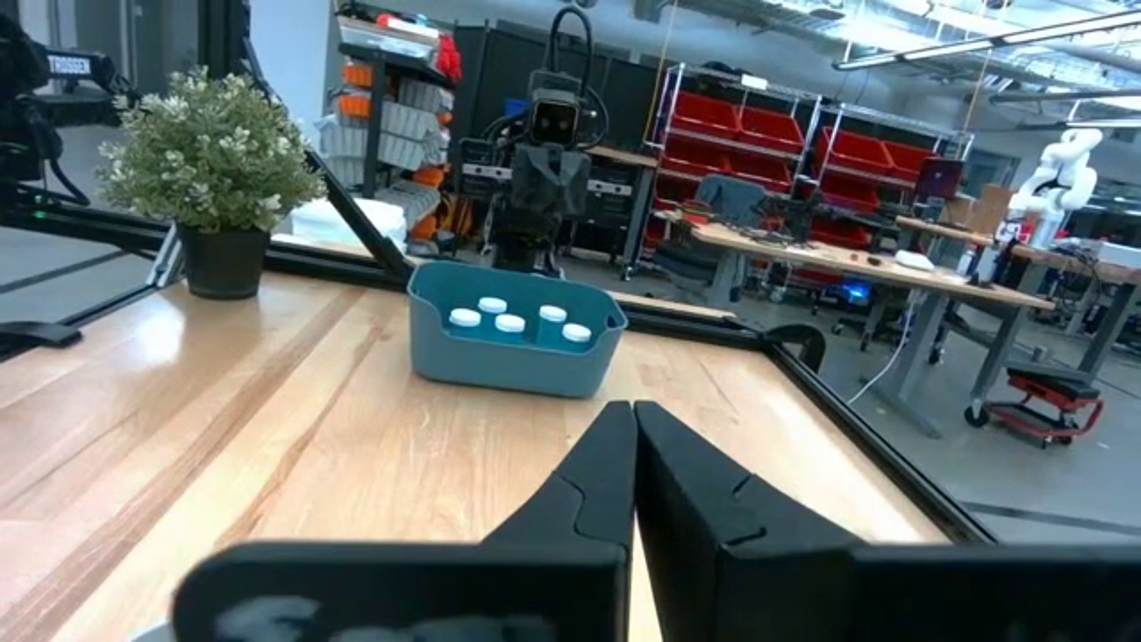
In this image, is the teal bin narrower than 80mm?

No

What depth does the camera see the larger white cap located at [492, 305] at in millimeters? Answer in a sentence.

The depth at the larger white cap located at [492, 305] is 561mm.

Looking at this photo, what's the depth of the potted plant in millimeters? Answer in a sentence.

Seen from the camera, the potted plant lies at a depth of 514mm.

